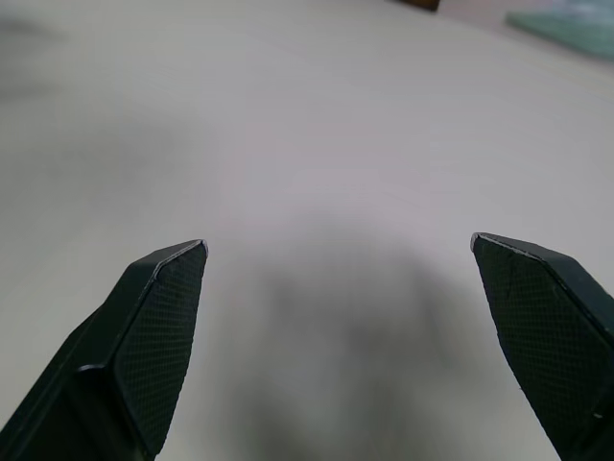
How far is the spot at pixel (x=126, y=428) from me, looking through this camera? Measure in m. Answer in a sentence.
I'd estimate 0.062 m.

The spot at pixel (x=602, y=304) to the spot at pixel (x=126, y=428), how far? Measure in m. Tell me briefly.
About 0.081 m.

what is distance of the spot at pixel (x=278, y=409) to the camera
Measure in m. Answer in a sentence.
The depth is 0.114 m.

